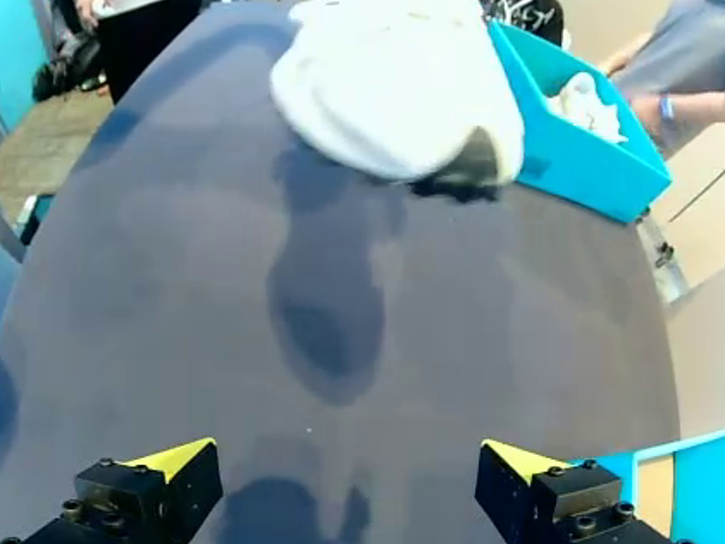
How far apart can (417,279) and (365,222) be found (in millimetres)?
90

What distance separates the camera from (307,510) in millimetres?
265

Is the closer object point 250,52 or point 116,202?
point 116,202

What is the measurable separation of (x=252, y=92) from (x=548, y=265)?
51.9 centimetres

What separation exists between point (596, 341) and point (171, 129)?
670 millimetres

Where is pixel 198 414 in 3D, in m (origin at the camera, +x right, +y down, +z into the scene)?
(-0.150, 0.127, 0.288)

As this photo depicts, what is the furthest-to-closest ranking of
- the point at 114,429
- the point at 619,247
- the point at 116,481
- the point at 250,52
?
the point at 250,52 → the point at 619,247 → the point at 114,429 → the point at 116,481

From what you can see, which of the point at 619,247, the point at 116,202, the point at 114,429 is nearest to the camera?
the point at 114,429

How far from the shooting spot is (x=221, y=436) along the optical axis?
283 mm

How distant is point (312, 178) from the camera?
0.445 metres

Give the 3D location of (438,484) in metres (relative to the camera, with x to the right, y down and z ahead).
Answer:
(0.074, 0.199, 0.296)

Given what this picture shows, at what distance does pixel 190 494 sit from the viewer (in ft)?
0.244

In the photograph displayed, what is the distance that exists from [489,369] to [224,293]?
0.290 meters

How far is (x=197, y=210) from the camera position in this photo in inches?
15.46

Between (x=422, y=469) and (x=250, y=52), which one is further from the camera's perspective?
(x=250, y=52)

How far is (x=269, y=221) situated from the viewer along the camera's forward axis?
40.2 cm

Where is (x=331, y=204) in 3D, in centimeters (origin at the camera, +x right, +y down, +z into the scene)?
(-3.7, -8.2, 42.9)

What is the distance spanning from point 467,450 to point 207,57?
2.488ft

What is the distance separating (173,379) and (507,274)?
396 mm

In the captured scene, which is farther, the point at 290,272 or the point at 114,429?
the point at 290,272

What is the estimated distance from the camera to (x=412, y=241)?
16.68 inches

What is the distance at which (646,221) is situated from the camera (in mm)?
1822

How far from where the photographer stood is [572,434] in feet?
1.123
